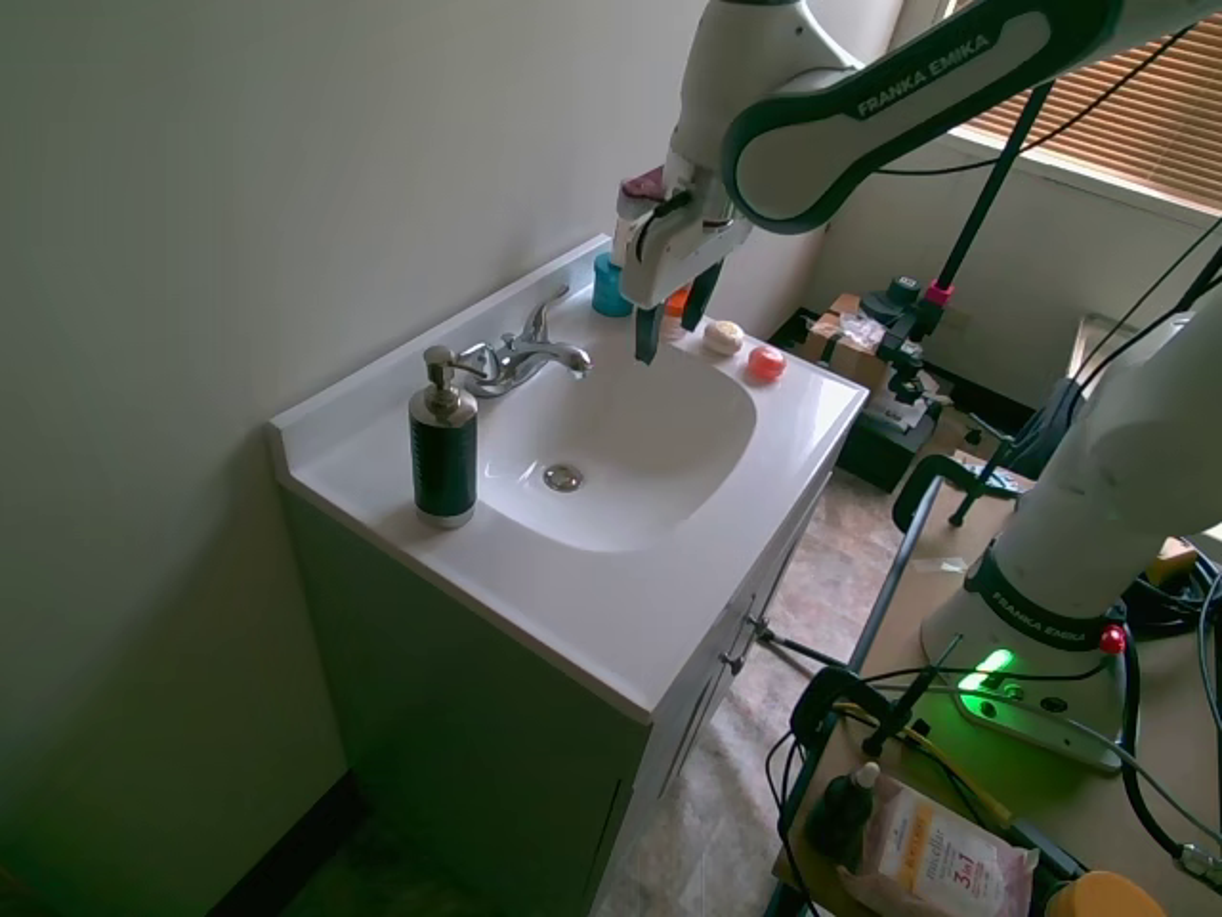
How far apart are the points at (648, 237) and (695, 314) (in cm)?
20.0
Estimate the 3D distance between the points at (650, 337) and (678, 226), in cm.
13.5
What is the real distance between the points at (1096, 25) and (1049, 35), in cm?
3.0
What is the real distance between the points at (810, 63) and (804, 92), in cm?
4.7
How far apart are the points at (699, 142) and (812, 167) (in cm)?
15.0
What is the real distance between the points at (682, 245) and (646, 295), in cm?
5.8
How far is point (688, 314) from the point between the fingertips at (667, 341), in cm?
4.3
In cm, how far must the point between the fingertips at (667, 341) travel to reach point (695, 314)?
4.6
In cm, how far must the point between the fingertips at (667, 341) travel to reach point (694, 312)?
4.6
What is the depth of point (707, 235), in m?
0.755
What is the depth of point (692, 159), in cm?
67.5
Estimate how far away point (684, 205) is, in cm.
70.1
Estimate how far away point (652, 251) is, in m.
0.690
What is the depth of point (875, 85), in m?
0.510
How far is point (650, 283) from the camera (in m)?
0.707
